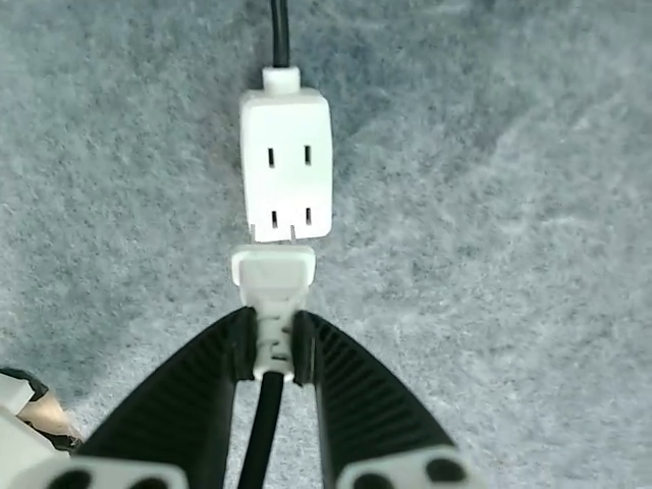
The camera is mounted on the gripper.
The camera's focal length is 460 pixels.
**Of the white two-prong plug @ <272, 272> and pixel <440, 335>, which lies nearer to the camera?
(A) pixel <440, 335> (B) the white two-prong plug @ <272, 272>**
(B) the white two-prong plug @ <272, 272>

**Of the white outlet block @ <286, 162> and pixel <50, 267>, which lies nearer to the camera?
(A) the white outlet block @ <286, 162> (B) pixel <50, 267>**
(A) the white outlet block @ <286, 162>

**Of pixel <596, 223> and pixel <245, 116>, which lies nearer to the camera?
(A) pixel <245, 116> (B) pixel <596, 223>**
(A) pixel <245, 116>

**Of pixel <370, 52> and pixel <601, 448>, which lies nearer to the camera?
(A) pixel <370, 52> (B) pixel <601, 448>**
(A) pixel <370, 52>

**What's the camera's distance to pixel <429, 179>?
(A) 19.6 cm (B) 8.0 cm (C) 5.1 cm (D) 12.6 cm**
(A) 19.6 cm

